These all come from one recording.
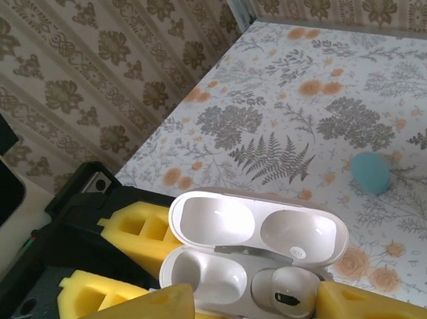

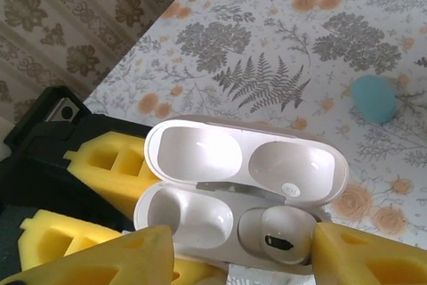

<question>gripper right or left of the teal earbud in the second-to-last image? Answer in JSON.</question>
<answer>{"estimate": "left"}</answer>
